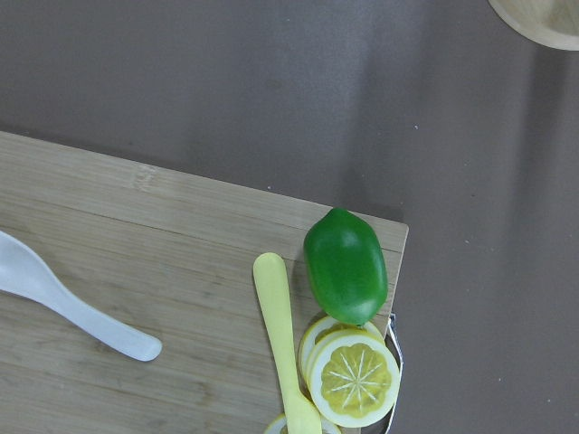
Question: Depth order question: does the point at (357, 207) come after the point at (363, 286) going away from the camera? Return a boolean.
Answer: True

Question: need distance the point at (347, 111) to the point at (317, 54)
Reply in plain English.
Answer: Best guess: 4.9 cm.

Question: the depth at the point at (347, 111)? Reply in plain English.
Answer: Roughly 30.9 cm.

Question: How much more depth does the point at (317, 54) have than the point at (350, 268)? Reply in plain English.
Answer: 6.7 cm, approximately.

Question: What distance is there between the point at (425, 257) and the point at (350, 268)? Reply in plain English.
Answer: That's roughly 8.7 cm.

